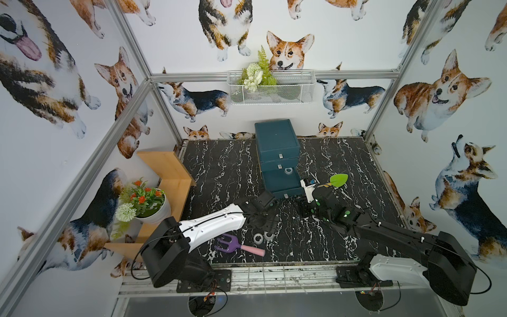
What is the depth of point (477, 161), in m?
0.64
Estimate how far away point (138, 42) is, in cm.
83.3
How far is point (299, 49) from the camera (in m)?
0.88
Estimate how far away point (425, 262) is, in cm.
45.0
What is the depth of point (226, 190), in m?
1.01
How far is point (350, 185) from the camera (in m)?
1.03
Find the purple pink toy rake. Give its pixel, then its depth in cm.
(234, 244), 84.1 cm
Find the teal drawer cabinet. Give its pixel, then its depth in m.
(278, 146), 0.893 m
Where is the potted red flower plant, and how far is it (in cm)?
(151, 205), 76.1 cm
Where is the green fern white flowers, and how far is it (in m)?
(255, 75), 0.807 m
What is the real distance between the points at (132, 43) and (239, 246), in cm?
94.4
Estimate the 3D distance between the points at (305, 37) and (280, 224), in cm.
82.2
